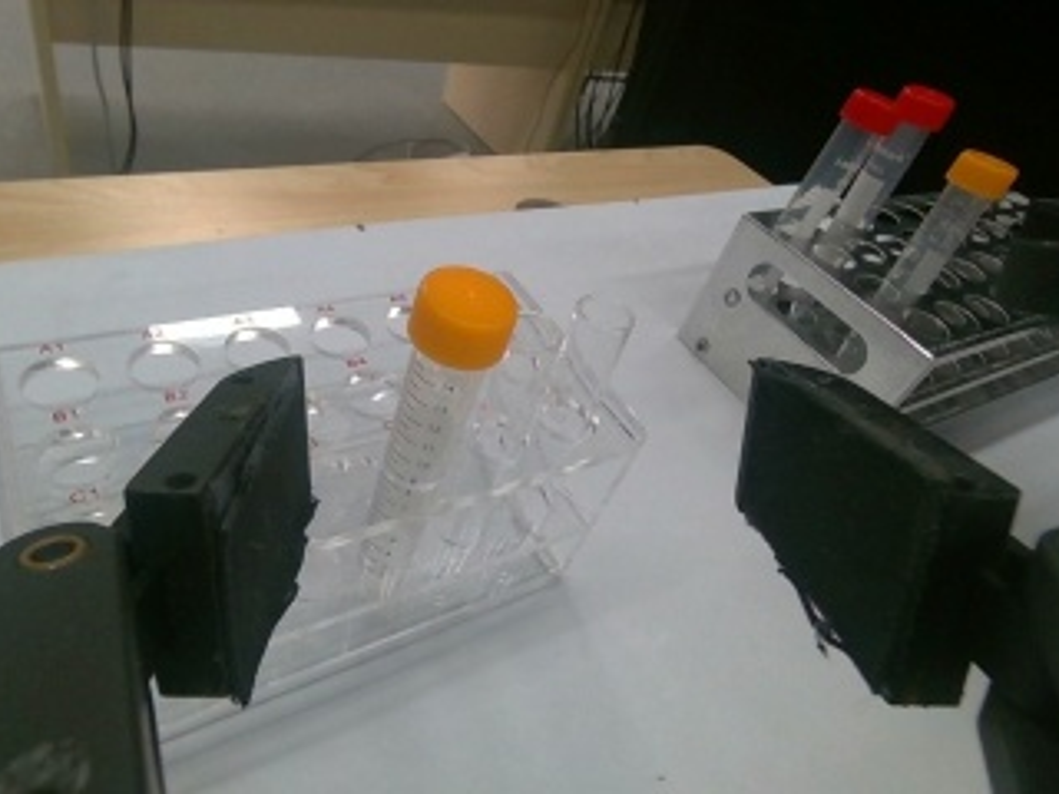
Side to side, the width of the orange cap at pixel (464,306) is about 2.0 cm.
